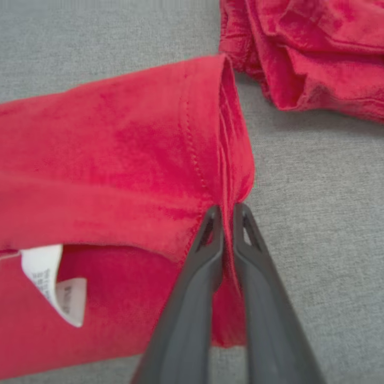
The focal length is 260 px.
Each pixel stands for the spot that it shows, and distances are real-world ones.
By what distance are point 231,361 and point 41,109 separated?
0.159 meters

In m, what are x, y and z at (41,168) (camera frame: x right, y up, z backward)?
(-0.076, 0.012, -0.139)

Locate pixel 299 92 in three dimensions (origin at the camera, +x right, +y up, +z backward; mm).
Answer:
(56, 51, -131)

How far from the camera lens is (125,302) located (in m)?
0.124

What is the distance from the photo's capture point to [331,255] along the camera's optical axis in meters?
0.128

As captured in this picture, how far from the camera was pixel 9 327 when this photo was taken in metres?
0.120

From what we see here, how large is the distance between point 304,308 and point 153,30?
0.693ft

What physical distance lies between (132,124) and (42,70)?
104 mm

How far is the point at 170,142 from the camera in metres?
0.118

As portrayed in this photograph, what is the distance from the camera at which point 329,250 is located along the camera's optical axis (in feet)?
0.423

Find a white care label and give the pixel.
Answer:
(53, 280)

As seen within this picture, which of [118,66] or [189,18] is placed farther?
[189,18]

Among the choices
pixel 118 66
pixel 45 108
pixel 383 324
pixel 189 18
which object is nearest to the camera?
pixel 383 324

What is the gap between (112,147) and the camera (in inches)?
5.22

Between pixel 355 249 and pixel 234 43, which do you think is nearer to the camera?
pixel 355 249

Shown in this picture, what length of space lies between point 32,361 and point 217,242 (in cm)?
10.3

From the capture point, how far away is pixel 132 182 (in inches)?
5.05

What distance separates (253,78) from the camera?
0.572ft
